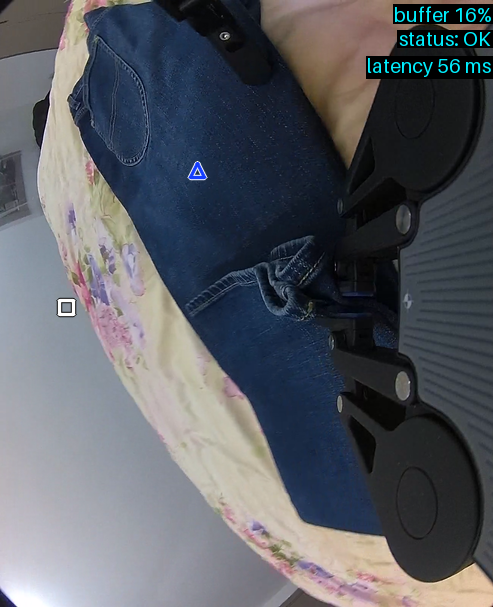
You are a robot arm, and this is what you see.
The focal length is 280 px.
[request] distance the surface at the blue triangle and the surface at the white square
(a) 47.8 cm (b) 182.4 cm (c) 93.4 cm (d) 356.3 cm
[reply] (b) 182.4 cm
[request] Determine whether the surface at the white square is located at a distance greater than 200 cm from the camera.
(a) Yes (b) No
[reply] (b) No
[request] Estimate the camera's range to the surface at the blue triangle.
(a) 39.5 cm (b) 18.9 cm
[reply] (b) 18.9 cm
